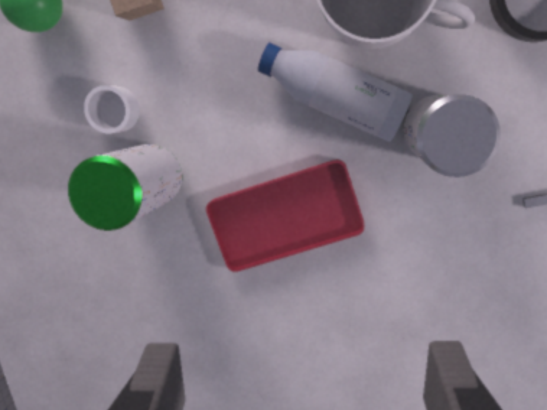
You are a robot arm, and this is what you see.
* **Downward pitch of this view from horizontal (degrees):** 76
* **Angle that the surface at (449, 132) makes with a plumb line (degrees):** 90
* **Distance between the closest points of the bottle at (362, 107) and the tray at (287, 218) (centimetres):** 3.9
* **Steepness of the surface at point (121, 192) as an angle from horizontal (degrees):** 0
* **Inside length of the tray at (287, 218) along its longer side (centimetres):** 15.1
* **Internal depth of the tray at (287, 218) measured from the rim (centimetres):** 1.2
